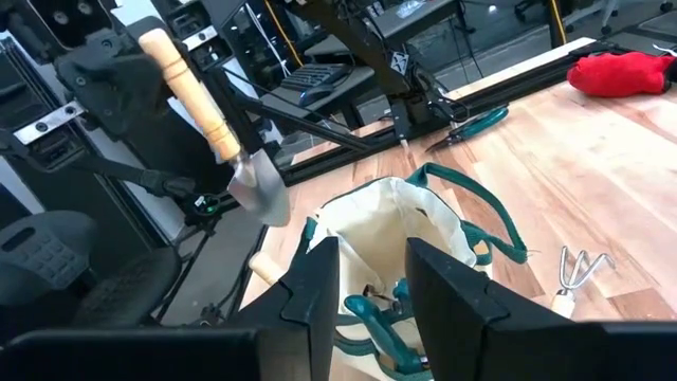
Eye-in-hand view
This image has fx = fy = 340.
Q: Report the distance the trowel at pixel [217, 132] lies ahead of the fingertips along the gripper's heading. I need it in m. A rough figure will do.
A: 0.15 meters
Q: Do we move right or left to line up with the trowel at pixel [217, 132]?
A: Left
